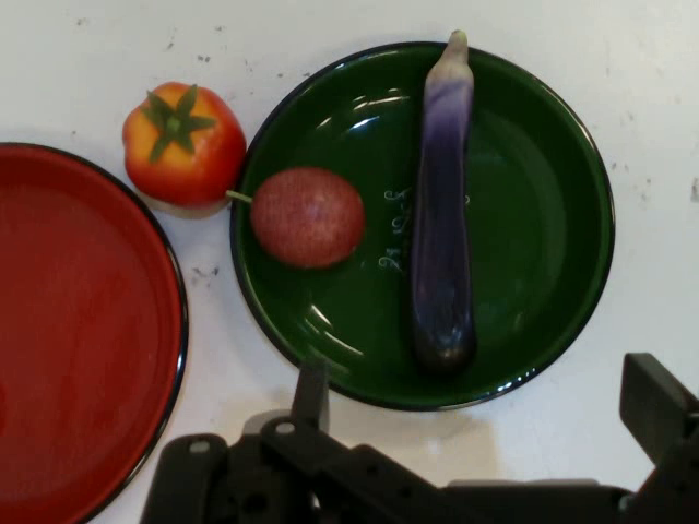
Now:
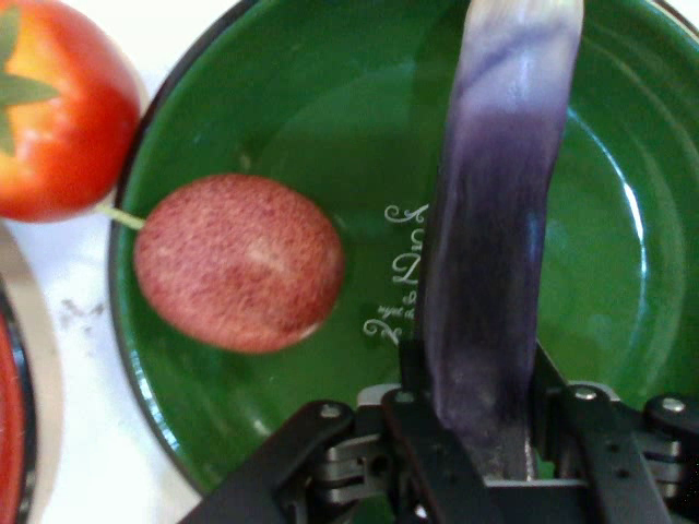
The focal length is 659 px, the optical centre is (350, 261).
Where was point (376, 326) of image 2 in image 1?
[386, 261]
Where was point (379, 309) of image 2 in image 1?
[387, 250]
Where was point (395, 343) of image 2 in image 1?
[398, 269]
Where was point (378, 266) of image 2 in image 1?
[383, 226]
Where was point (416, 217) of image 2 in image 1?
[402, 195]
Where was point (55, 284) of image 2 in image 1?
[187, 259]
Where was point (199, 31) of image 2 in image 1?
[270, 111]
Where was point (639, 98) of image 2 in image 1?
[513, 118]
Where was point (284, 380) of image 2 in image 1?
[333, 300]
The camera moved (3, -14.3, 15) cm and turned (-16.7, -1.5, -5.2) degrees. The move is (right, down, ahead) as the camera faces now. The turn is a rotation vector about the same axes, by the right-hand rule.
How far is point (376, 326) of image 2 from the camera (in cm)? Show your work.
In image 1: (386, 261)
Lens distortion: small
With the camera's turn undone = (386, 261) rotated by (16.7, 1.5, 5.2) degrees = (414, 68)
Disparity in y = 68 - 326 = -258 px
Pixels from centre = 68 - 261 = -193 px
Depth = (focal length * move down - pixels from centre * move ahead) / disparity = (659 * (-14.3) - (-193) * 15) / (-258) = (-9423.7 - (-2895)) / (-258) = -6528.7 / (-258) = 25.3 cm
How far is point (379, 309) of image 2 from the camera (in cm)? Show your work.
In image 1: (387, 250)
Lens distortion: small
With the camera's turn undone = (387, 250) rotated by (16.7, 1.5, 5.2) degrees = (417, 56)
Disparity in y = 56 - 309 = -253 px
Pixels from centre = 56 - 261 = -205 px
Depth = (focal length * move down - pixels from centre * move ahead) / disparity = (659 * (-14.3) - (-205) * 15) / (-253) = (-9423.7 - (-3075)) / (-253) = -6348.7 / (-253) = 25.1 cm
